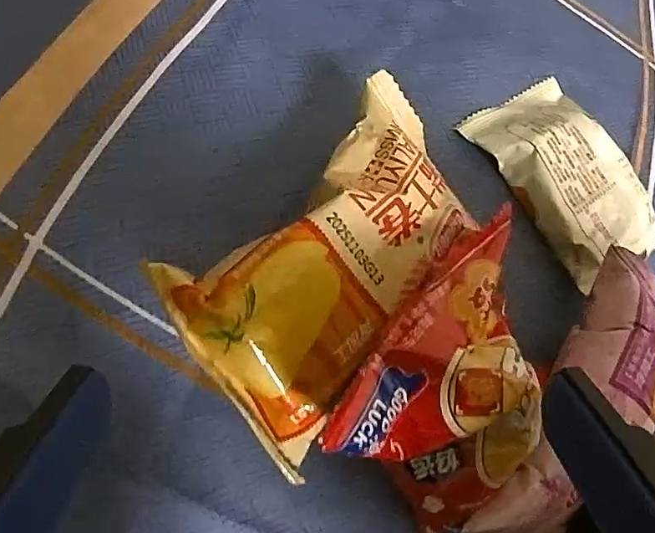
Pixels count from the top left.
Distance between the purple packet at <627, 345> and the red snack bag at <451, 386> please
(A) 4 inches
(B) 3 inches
B
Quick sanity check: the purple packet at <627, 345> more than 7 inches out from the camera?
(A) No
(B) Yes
A
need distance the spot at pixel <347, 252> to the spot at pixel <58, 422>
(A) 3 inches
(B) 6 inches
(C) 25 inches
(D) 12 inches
A
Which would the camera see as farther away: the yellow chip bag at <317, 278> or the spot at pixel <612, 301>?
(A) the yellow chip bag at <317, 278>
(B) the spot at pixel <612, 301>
B
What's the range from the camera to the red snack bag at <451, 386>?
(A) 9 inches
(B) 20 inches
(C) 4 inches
C
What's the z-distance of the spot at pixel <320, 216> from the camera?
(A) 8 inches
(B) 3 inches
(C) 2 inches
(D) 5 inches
D
